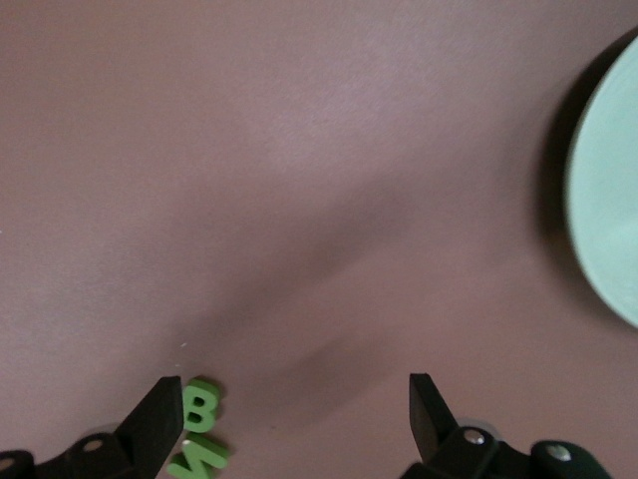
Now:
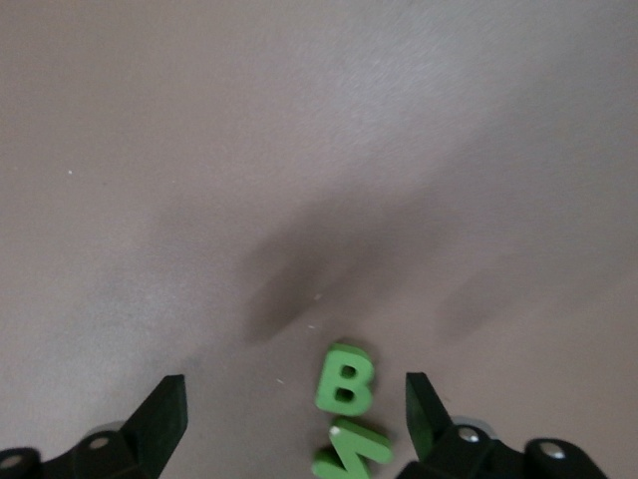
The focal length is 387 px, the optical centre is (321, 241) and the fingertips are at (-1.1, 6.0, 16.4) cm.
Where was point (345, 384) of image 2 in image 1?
[196, 410]
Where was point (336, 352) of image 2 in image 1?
[191, 387]
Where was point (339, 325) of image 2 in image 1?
[198, 366]
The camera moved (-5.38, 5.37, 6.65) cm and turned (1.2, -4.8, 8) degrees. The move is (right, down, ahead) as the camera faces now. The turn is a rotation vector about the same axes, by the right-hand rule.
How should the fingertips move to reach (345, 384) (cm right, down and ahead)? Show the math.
Same point in image 1: (196, 410)
Lens distortion: small
Without the rotation = (196, 410) rotated by (-1.2, 4.8, -8) degrees = (255, 430)
Disparity in x = 255 − 345 = -90 px
Pixels from centre = 255 − 321 = -66 px
Depth = (focal length × move right − pixels from centre × move ahead) ÷ disparity = (387 × (-5.38) − (-66) × 6.65) ÷ (-90) = (-2082.06 − (-438.9)) ÷ (-90) = -1643.16 ÷ (-90) = 18.3 cm
Right of the camera = (x − centre x) × depth ÷ focal length = (345 − 321) × 18.3 ÷ 387 = 1.1 cm
Down from the camera = (y − centre y) × depth ÷ focal length = (384 − 241) × 18.3 ÷ 387 = 6.8 cm
Offset = (right, down, depth) − fingertips = (1.1, 6.8, 18.3) − (-1.1, 6.0, 16.4) = (2.2, 0.8, 1.9) cm
Would the fingertips close on that exact spot? no
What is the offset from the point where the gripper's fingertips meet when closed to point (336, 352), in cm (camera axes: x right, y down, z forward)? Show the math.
Same point in image 1: (191, 387)
Lens distortion: small
Without the rotation = (191, 387) rotated by (-1.2, 4.8, -8) degrees = (247, 407)
Disparity in x = 247 − 336 = -89 px
Pixels from centre = 247 − 321 = -74 px
Depth = (focal length × move right − pixels from centre × move ahead) ÷ disparity = (387 × (-5.38) − (-74) × 6.65) ÷ (-89) = (-2082.06 − (-492.1)) ÷ (-89) = -1589.96 ÷ (-89) = 17.9 cm
Right of the camera = (x − centre x) × depth ÷ focal length = (336 − 321) × 17.9 ÷ 387 = 0.7 cm
Down from the camera = (y − centre y) × depth ÷ focal length = (352 − 241) × 17.9 ÷ 387 = 5.1 cm
Offset = (right, down, depth) − fingertips = (0.7, 5.1, 17.9) − (-1.1, 6.0, 16.4) = (1.8, -0.9, 1.5) cm
Would the fingertips close on that exact spot? no
